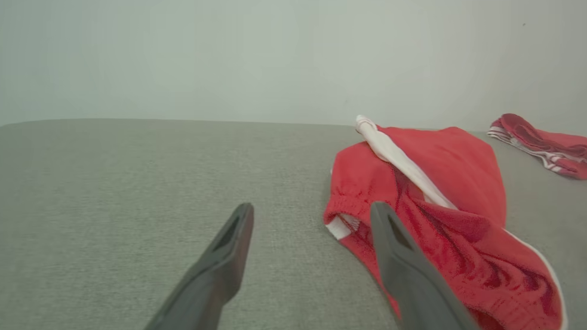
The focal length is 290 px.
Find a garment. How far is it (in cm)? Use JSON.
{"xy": [421, 170], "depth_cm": 27.0}
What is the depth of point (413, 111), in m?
0.697
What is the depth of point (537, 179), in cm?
38.9
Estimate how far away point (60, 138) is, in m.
0.350
